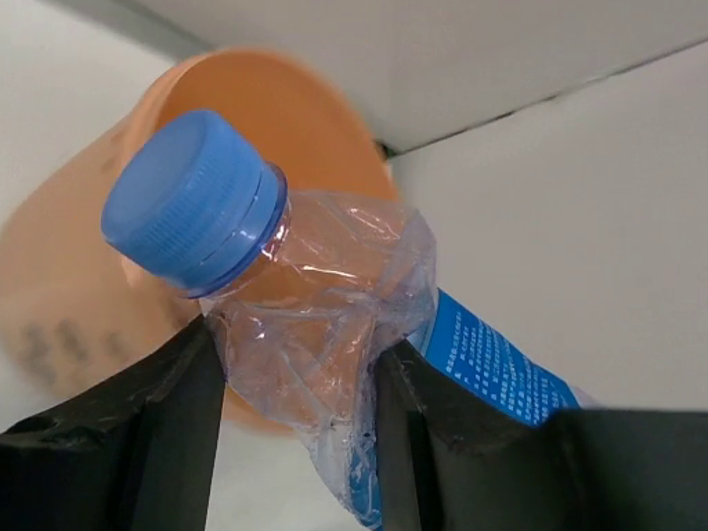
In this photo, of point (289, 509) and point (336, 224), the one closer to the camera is point (336, 224).
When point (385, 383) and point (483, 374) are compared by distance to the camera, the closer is point (385, 383).
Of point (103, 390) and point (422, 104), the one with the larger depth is point (422, 104).
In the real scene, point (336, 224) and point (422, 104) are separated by 27.6 inches, point to point.
